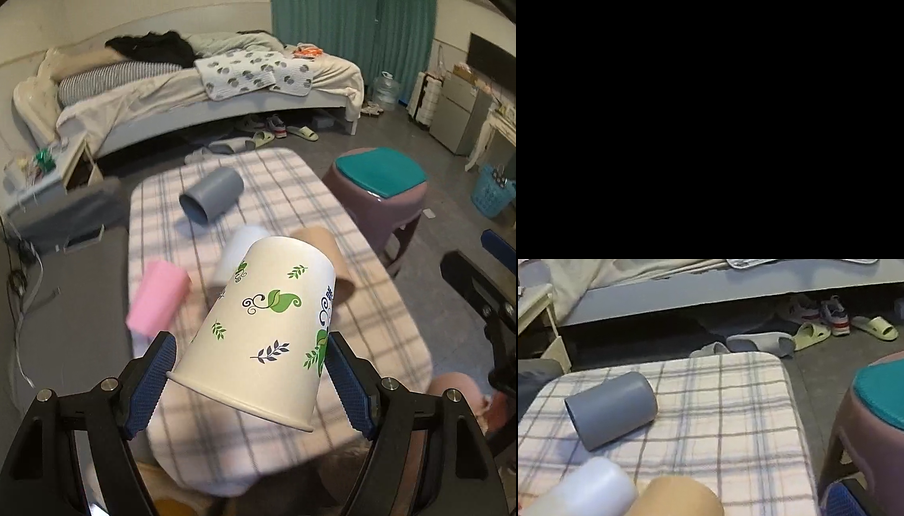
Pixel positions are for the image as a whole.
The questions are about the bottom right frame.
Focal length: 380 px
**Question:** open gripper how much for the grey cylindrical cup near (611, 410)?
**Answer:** 3 inches

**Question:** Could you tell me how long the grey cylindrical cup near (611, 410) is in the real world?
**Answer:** 4 inches

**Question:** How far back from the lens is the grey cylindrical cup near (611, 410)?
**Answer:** 18 inches

